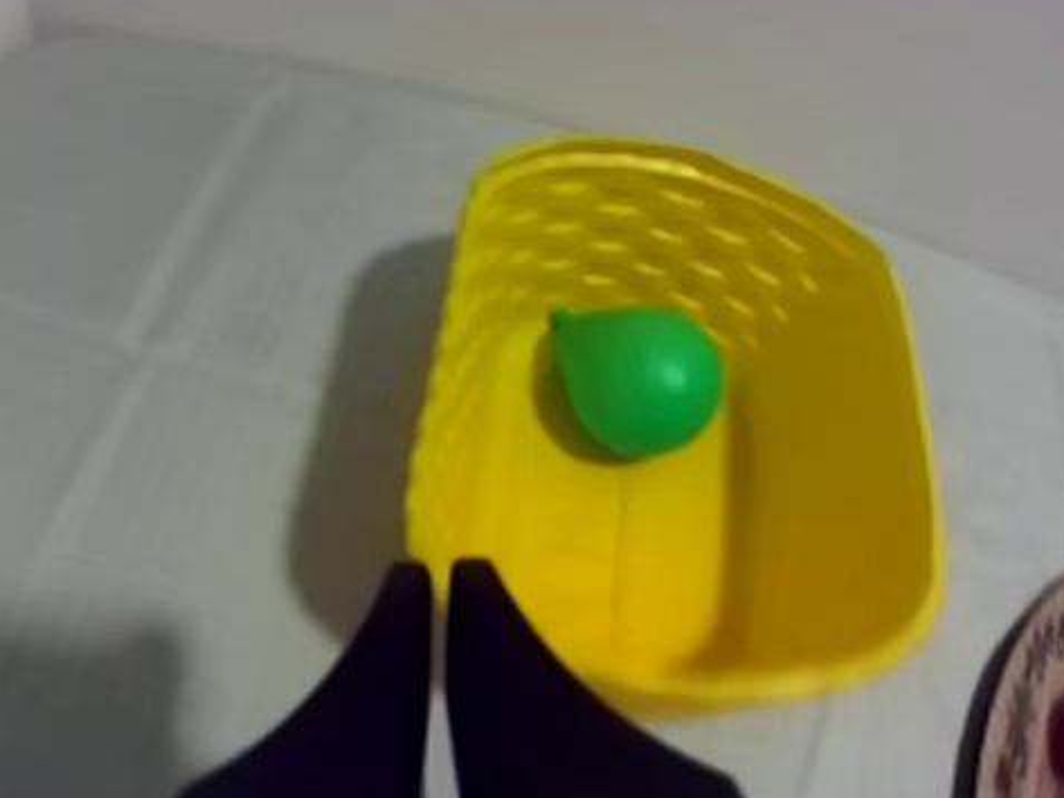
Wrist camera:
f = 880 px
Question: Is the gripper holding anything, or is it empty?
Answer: It looks empty

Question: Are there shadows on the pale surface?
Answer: Yes, there are dark shadows on the pale surface.

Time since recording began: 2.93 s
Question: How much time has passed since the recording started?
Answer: 2.93 seconds have passed since the recording started.

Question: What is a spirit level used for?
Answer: A spirit level is used to check whether a surface is perfectly horizontal or vertical.

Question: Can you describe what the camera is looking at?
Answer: A yellow plastic basket with a green, teardrop-shaped object inside sits on a pale surface. Two dark gripper fingers reach in from the bottom edge, and part of a round, patterned object shows at the lower right.

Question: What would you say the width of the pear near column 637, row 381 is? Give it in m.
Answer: about 0.074 m

